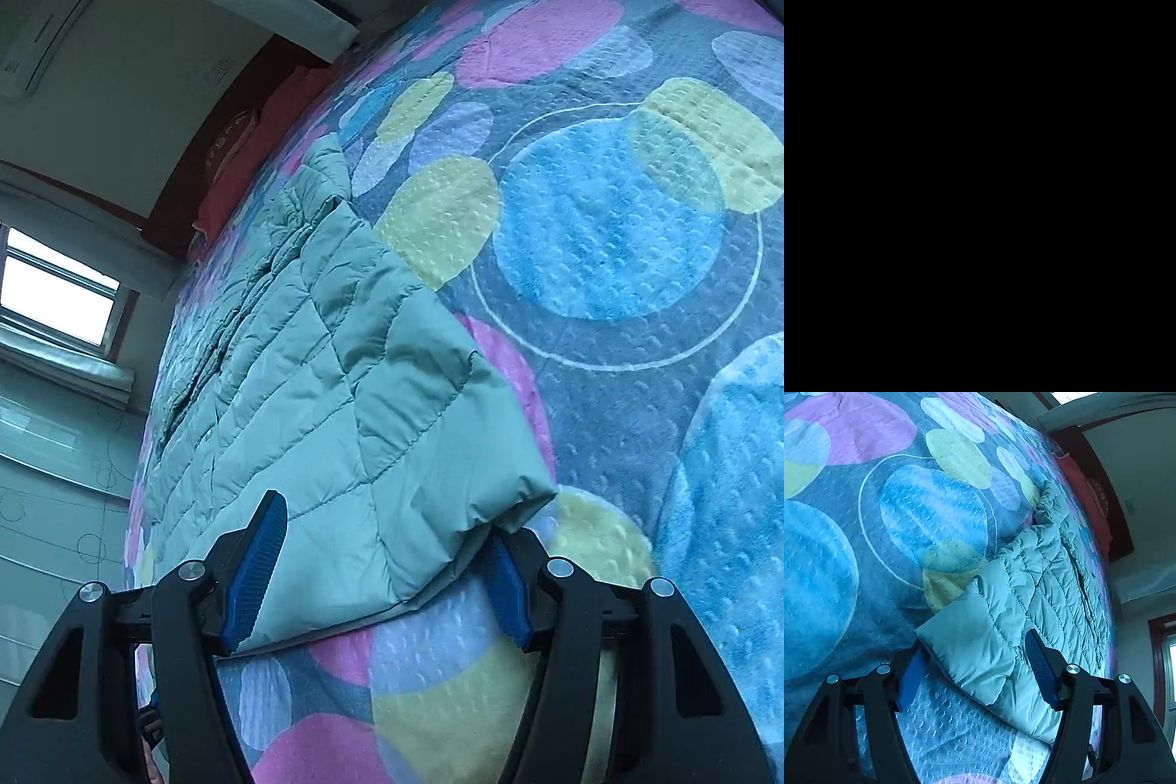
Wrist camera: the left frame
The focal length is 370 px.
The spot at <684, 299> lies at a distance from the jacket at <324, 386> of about 16.6 cm.
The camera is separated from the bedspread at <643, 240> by 9.8 cm.
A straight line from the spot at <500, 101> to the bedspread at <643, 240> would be 15.6 cm long.
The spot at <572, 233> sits 12.1 cm from the camera.
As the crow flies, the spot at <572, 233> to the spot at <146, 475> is 77.9 cm.
